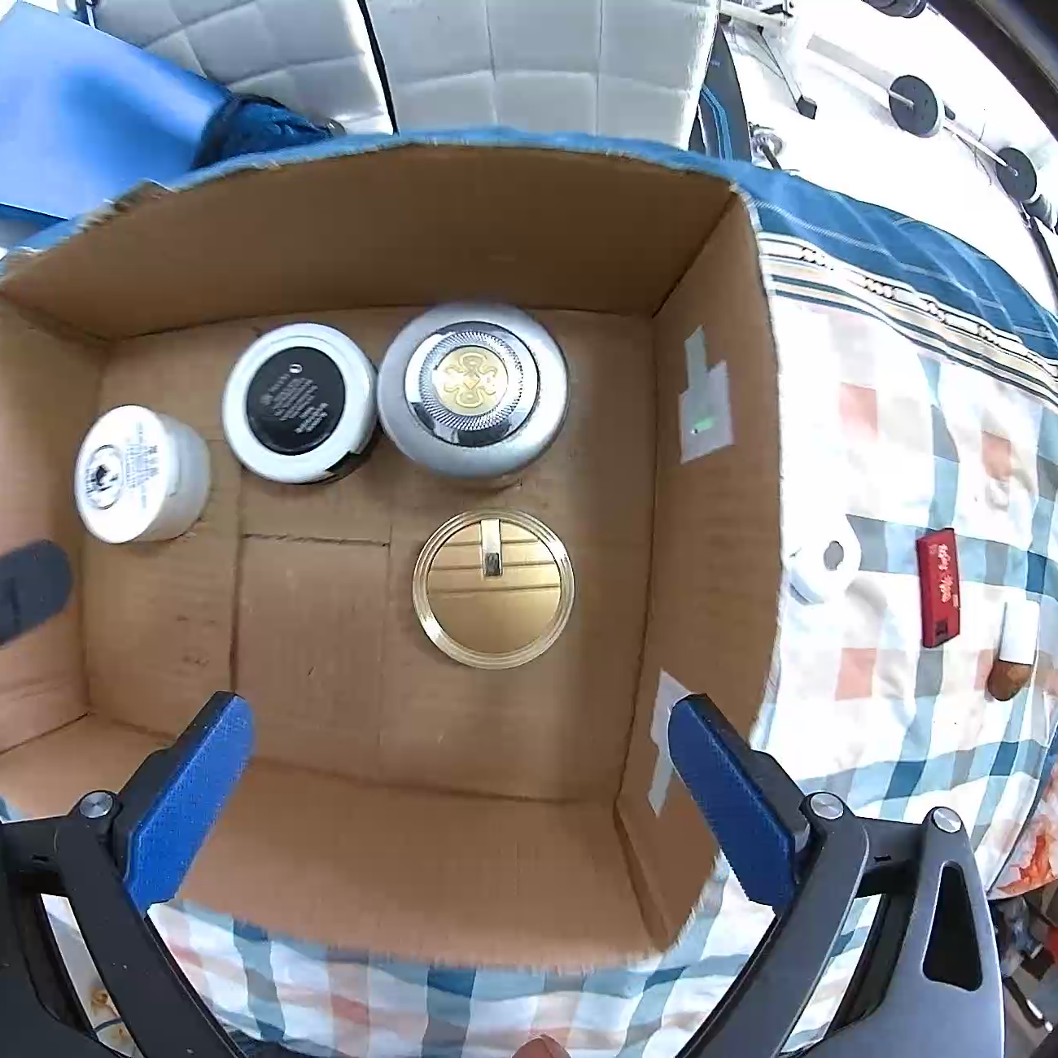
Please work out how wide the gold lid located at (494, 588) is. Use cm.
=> 6.3 centimeters
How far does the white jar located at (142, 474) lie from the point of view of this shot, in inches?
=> 7.8 inches
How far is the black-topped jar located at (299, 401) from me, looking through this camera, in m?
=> 0.204 meters
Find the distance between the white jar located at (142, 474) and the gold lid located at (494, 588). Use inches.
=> 6.6 inches
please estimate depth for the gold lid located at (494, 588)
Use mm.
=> 193 millimeters
